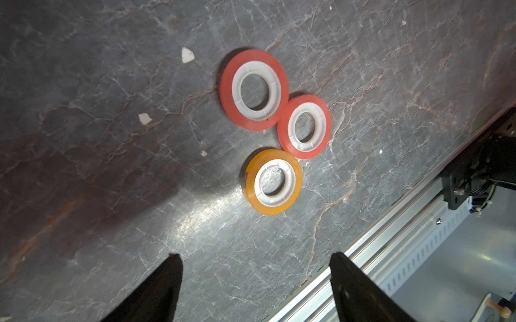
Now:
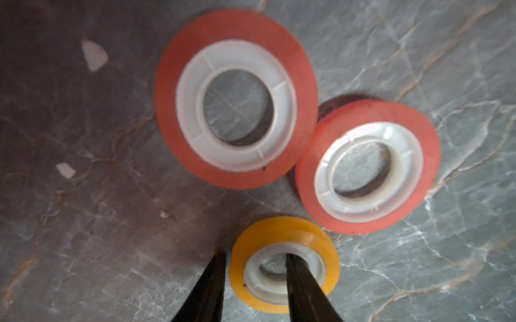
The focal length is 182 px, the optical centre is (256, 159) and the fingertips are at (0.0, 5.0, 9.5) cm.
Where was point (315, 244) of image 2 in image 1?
[291, 161]
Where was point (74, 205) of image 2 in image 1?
[140, 145]
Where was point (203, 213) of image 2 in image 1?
[228, 152]
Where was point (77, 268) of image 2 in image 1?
[121, 205]
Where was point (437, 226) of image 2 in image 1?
[336, 160]
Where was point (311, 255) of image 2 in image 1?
[289, 170]
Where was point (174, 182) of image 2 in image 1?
[215, 131]
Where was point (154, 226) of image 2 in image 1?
[195, 162]
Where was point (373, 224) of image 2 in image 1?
[311, 153]
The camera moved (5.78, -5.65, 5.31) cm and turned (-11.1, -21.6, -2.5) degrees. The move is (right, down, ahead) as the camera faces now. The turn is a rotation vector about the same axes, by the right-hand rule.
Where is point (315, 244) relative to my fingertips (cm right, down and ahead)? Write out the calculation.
In image 1: (291, 161)
Lens distortion: small
With the camera's turn undone = (291, 161) rotated by (11.1, 21.6, 2.5) degrees = (374, 126)
Shift in y = 126 − 244 = -118 px
Pixels from centre = 126 − 159 = -33 px
Depth = (focal length × move down − pixels from centre × move ahead) ÷ shift = (182 × (-5.65) − (-33) × 5.31) ÷ (-118) = (-1028.3 − (-175.23)) ÷ (-118) = -853.07 ÷ (-118) = 7.2 cm
Right of the camera ≈ 2.4 cm
Down from the camera ≈ 3.2 cm
From the fingertips = (right, down, depth) − fingertips = (2.4, 3.2, 7.2) − (0.0, 5.0, 9.5) = (2.4, -1.8, -2.3) cm
If I closed now, would that point be between the fingertips? no
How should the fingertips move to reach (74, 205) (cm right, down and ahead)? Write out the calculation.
In image 1: (140, 145)
Lens distortion: small
With the camera's turn undone = (140, 145) rotated by (11.1, 21.6, 2.5) degrees = (220, 110)
Shift in x = 220 − 74 = 146 px
Pixels from centre = 220 − 256 = -36 px
Depth = (focal length × move right − pixels from centre × move ahead) ÷ shift = (182 × 5.78 − (-36) × 5.31) ÷ 146 = (1051.96 − (-191.16)) ÷ 146 = 1243.12 ÷ 146 = 8.5 cm
Right of the camera ≈ -8.6 cm
Down from the camera ≈ 2.0 cm
From the fingertips = (right, down, depth) − fingertips = (-8.6, 2.0, 8.5) − (0.0, 5.0, 9.5) = (-8.6, -3.0, -1.0) cm
If I closed now, would that point be between the fingertips? no
